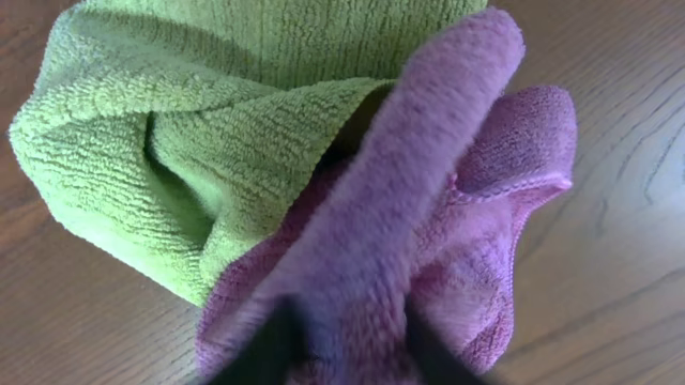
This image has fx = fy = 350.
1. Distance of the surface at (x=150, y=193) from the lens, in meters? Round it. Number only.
0.14
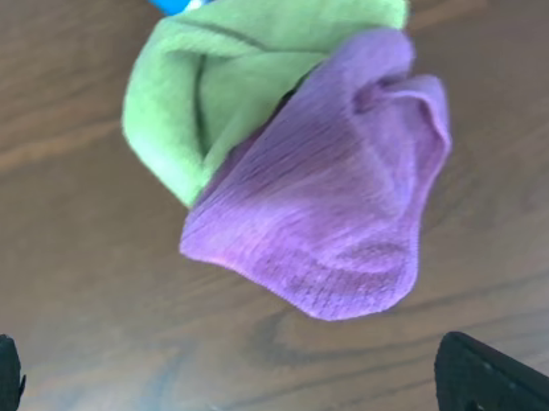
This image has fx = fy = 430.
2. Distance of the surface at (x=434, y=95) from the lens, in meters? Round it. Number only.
0.28
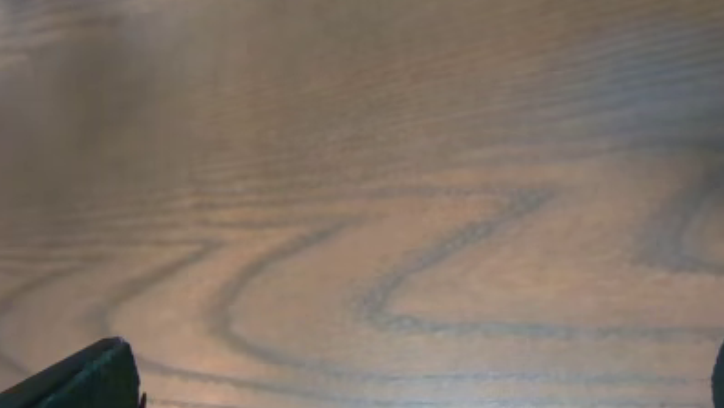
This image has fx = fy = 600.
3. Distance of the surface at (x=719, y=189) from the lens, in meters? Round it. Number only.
0.23
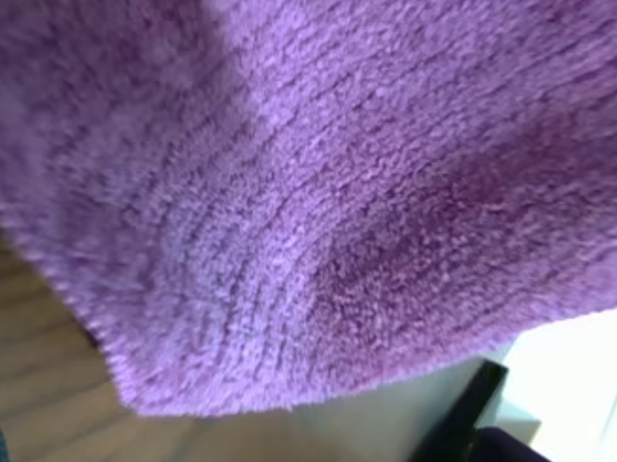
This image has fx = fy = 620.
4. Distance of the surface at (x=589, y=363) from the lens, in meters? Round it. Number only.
3.48
